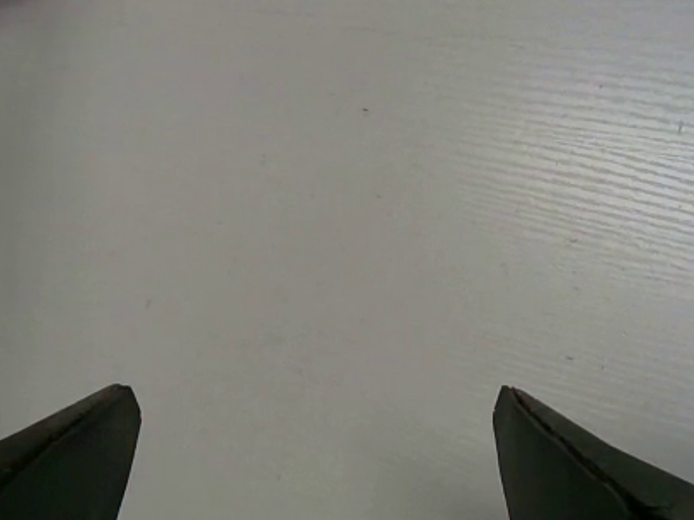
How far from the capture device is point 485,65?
32.8 centimetres

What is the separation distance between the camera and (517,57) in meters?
0.320

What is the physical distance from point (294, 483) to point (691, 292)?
0.728 ft

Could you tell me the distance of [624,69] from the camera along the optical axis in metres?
0.295

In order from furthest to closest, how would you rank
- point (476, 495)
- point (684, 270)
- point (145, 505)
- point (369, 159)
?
point (145, 505) > point (369, 159) > point (476, 495) > point (684, 270)

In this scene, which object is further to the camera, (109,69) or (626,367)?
(109,69)

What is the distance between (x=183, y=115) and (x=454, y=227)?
0.650 ft

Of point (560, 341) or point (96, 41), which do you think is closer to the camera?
point (560, 341)

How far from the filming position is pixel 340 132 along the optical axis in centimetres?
36.6

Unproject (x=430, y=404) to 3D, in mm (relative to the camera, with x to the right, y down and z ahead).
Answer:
(41, 72, 325)

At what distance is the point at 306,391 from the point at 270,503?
7.0cm

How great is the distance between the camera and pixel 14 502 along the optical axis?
91 mm

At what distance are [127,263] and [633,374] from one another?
316 millimetres

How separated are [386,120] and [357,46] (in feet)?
0.148

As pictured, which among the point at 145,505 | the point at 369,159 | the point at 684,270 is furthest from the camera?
the point at 145,505

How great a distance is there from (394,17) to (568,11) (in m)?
0.088

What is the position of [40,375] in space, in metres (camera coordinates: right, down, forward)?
(-0.226, 0.085, 0.482)

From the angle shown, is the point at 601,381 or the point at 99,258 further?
the point at 99,258

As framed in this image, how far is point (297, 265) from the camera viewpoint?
37.3 cm

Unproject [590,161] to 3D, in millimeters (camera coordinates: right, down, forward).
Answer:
(107, -43, 298)

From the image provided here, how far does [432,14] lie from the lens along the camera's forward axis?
34.5 cm

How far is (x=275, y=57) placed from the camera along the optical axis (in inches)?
15.48

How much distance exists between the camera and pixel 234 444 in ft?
1.265
